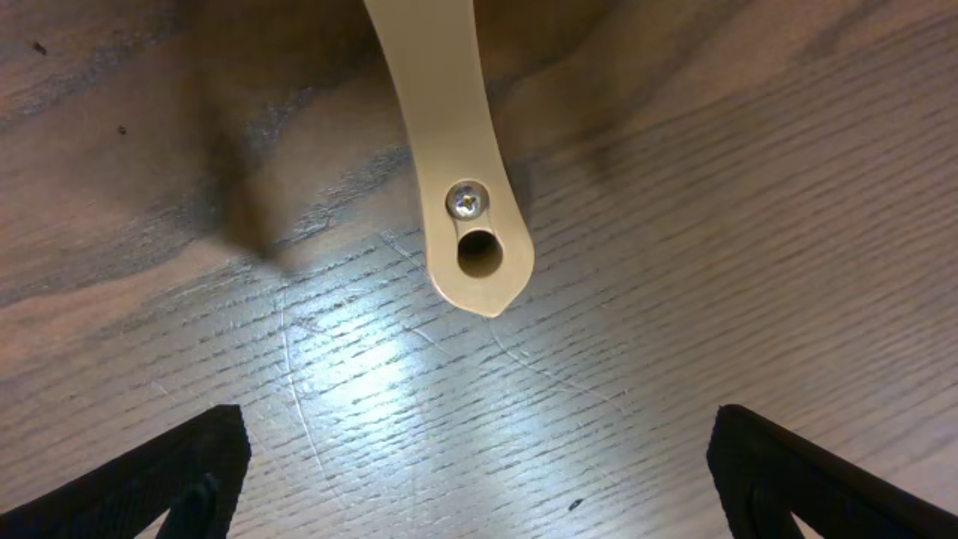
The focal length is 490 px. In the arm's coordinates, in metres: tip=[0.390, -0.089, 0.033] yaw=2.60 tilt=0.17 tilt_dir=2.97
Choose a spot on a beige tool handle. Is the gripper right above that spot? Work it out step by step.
Beige tool handle: pixel (481, 256)
Going straight down, the gripper lands at: (449, 337)
Gap right in the image: about 0.007 m
Gap up in the image: about 0.027 m
Image right, in the arm's axes = (cos(yaw), sin(yaw)) = (cos(2.60), sin(2.60)) = (-0.857, 0.516)
Image up, in the arm's axes = (-sin(yaw), cos(yaw)) = (-0.516, -0.857)
Move = gap right * image right + gap up * image up = 0.007 * (-0.857, 0.516) + 0.027 * (-0.516, -0.857) = (-0.020, -0.020) m
Target = tip + move = (0.390, -0.089) + (-0.020, -0.020) = (0.370, -0.109) m
Distance to move = sqrt((-0.020)^2 + (-0.020)^2) = 0.028 m
Lined up (within 0.02 m)? 0.028 >= 0.02, so no
